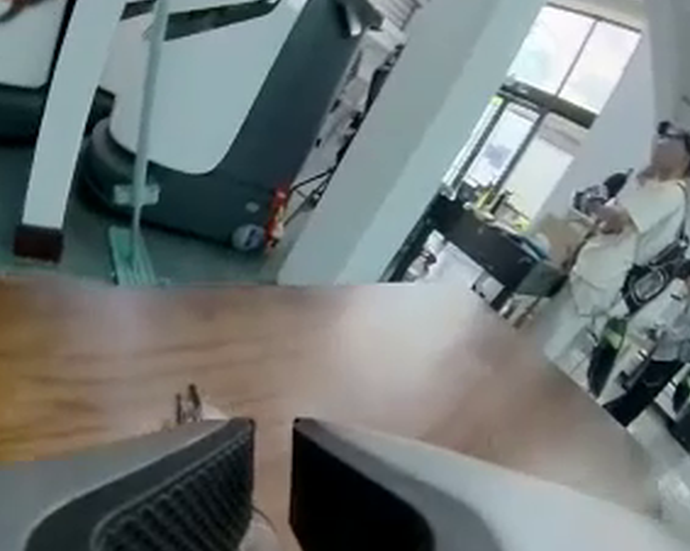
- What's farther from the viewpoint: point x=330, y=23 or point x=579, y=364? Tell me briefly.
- Point x=579, y=364.
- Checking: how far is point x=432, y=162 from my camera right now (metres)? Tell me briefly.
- Maybe 1.039 m.
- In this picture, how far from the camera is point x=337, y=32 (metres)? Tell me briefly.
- 1.063 m from the camera.
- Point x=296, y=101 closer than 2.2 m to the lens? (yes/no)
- yes
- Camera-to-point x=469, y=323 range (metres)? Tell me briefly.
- The depth is 0.719 m.
